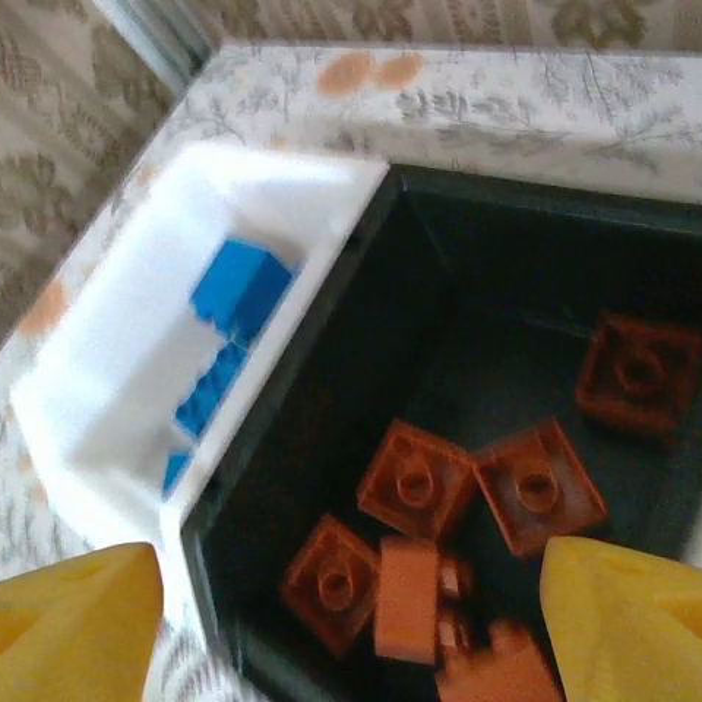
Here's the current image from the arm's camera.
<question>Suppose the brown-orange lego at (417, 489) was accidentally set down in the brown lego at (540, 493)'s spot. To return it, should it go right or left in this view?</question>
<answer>left</answer>
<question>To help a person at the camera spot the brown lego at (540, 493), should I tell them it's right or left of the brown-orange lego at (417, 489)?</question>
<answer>right</answer>
